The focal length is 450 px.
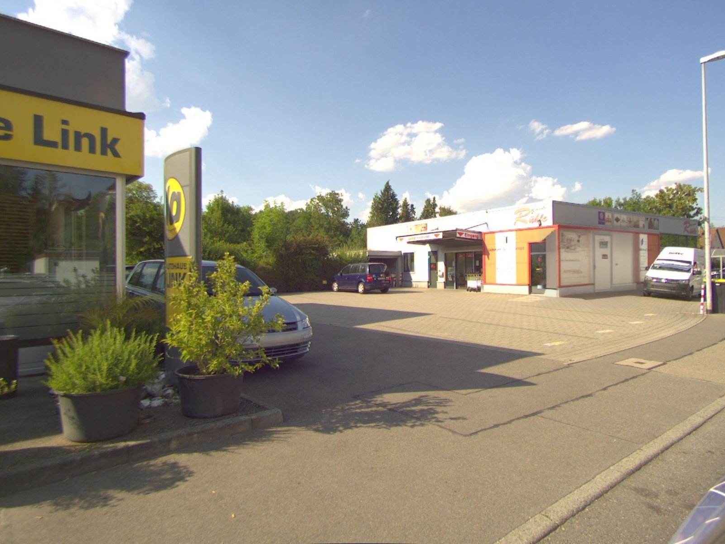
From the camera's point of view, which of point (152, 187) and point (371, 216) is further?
point (371, 216)

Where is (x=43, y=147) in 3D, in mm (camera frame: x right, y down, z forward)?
(-3960, -1492, 5583)

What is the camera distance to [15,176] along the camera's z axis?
25.3 feet

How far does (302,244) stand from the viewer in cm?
2738

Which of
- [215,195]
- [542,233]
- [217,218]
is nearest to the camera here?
[542,233]

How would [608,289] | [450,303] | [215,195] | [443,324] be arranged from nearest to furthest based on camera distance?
[443,324] < [450,303] < [608,289] < [215,195]

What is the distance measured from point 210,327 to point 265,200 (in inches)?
953

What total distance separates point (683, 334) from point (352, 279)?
56.6 feet

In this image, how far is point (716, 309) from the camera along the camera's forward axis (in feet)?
47.6

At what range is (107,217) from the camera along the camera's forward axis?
6.39 m

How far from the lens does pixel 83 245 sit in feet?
19.8

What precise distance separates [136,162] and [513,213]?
71.7 feet

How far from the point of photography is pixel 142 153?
6.38 metres

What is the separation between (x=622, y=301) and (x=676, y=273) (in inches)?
190

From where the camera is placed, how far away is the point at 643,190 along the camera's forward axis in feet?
202

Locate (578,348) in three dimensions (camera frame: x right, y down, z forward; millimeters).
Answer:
(3926, 1336, 8178)

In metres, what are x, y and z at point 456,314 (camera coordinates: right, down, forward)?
(2.81, 1.23, 13.52)

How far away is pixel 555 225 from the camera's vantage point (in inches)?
816

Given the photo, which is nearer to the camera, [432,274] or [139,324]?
[139,324]

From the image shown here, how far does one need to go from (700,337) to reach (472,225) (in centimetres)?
1661

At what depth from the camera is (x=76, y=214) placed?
19.5 ft

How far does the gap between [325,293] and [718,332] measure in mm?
17400

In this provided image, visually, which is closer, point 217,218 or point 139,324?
point 139,324
